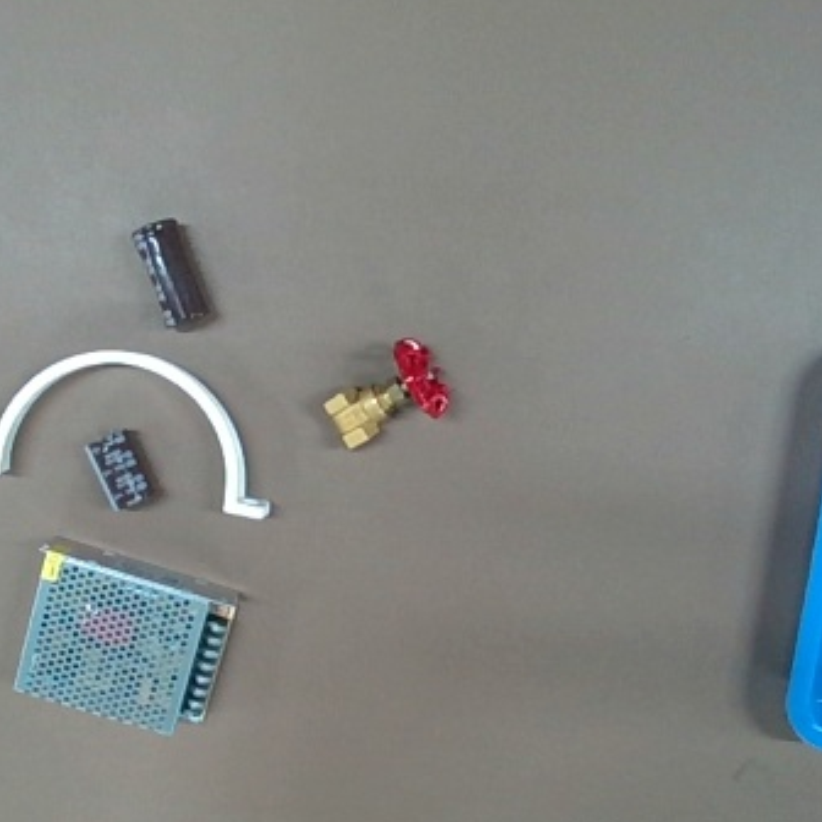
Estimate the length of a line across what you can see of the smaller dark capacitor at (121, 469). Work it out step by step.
Actual span ≈ 4.9 cm
Edge pixels: (105, 435), (138, 506)
Span in pixels = √((138 − 105)² + (506 − 435)²) = 78 px
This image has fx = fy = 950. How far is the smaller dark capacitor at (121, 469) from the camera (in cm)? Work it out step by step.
Distance from the camera = focal length × actual span ÷ span in pixels = 950 × 4.9 ÷ 78 = 59.7 cm
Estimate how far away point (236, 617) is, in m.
0.645
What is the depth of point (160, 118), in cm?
58.4
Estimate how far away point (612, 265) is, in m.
0.589
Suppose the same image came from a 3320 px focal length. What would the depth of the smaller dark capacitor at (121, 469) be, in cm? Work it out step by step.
Distance from the camera = focal length × actual span ÷ span in pixels = 3320 × 4.9 ÷ 78 = 208.6 cm
